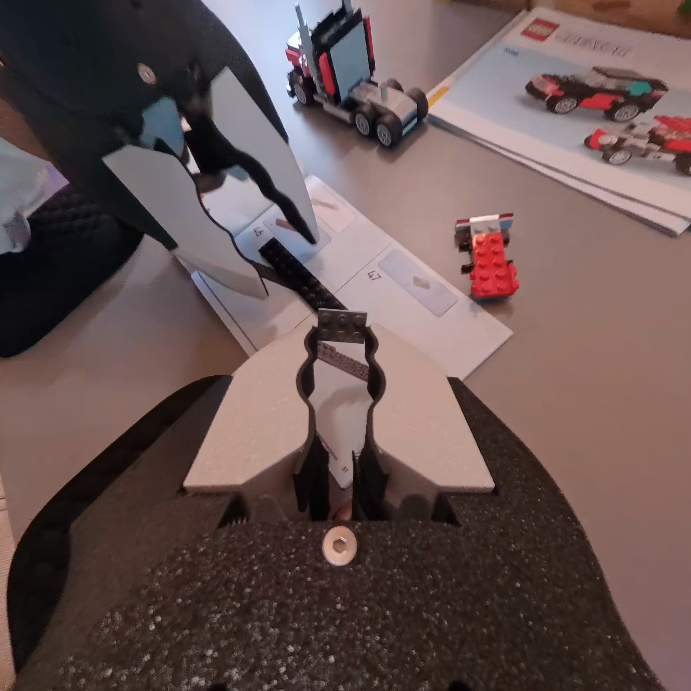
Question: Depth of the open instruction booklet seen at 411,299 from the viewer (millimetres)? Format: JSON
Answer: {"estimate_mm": 181}

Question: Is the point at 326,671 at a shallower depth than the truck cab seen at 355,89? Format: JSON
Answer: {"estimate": true}

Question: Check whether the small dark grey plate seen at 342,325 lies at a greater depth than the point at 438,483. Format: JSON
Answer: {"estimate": true}

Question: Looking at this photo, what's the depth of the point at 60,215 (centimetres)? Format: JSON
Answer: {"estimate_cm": 26.9}

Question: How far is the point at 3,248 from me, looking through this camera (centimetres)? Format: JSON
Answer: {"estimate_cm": 24.2}

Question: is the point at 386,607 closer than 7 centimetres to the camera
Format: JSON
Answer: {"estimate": true}

